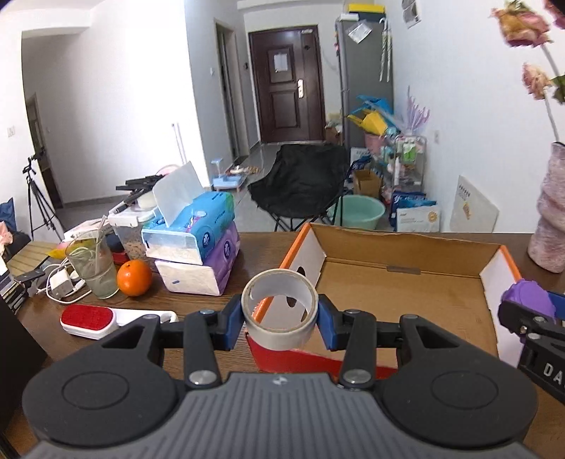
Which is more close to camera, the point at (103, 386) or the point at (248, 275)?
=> point at (103, 386)
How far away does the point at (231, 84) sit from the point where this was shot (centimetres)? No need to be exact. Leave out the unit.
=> 344
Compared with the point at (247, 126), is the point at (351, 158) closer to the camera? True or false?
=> True
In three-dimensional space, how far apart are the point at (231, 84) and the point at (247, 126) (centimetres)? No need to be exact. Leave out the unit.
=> 74
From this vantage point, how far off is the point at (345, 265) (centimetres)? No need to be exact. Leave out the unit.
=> 43
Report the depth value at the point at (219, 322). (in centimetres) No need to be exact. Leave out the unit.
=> 10
